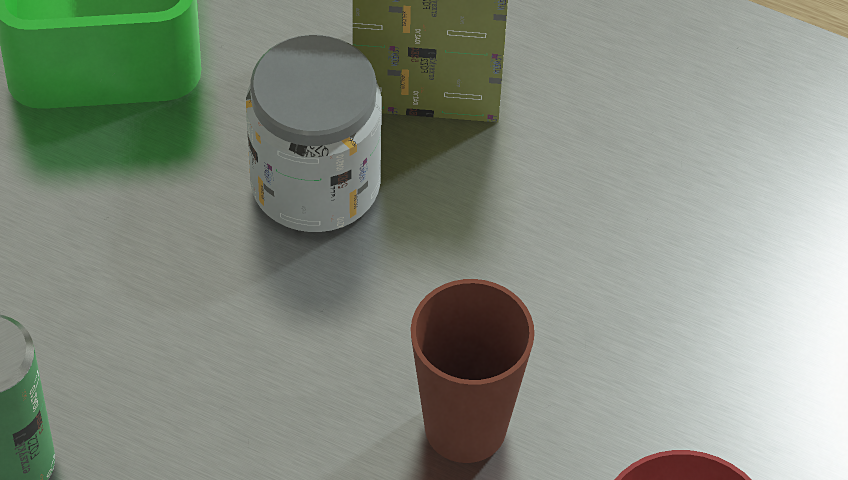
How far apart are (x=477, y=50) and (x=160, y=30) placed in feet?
0.666

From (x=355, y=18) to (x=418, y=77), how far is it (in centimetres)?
7.0

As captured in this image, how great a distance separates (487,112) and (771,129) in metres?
0.189

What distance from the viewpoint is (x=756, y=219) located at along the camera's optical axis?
1.708 m

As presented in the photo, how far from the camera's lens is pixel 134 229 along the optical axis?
1693 millimetres

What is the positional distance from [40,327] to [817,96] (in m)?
0.537

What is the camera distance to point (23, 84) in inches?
67.91

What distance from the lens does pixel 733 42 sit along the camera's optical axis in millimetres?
1787

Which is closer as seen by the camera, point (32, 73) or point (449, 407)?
point (449, 407)

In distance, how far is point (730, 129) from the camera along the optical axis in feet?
5.731

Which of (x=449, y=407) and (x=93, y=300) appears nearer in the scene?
(x=449, y=407)

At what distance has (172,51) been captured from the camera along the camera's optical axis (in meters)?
1.708

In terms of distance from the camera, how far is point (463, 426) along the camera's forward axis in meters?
1.557

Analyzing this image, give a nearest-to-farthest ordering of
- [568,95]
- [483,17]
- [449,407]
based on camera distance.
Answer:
[449,407]
[483,17]
[568,95]

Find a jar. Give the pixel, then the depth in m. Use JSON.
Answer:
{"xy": [314, 133], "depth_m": 1.605}

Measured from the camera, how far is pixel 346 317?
166.0 cm

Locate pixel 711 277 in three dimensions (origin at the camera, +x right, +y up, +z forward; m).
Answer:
(0.183, -0.024, 1.682)

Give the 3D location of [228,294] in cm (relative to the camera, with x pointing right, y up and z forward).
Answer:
(-12.4, -3.4, 166.7)
